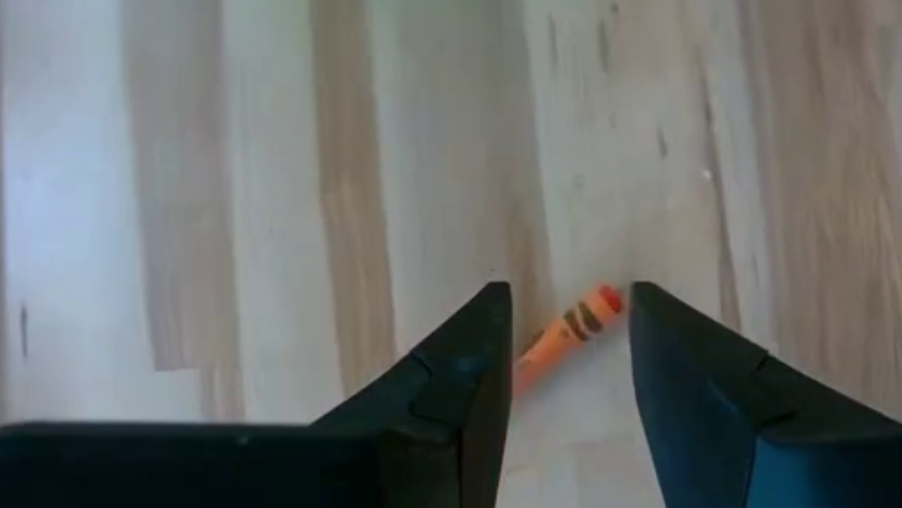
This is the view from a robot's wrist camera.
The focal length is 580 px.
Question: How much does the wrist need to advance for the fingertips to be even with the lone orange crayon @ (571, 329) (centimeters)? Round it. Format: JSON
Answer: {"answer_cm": 3}

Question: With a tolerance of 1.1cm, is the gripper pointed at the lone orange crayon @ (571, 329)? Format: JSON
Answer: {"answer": false}

